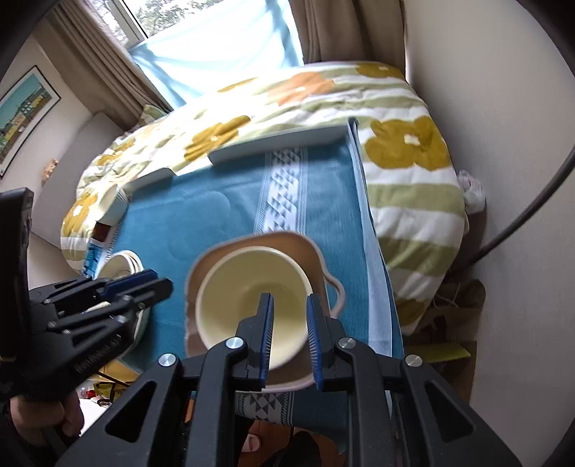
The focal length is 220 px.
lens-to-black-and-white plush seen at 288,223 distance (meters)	can't see any black-and-white plush
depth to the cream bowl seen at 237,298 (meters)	0.219
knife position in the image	not in this picture
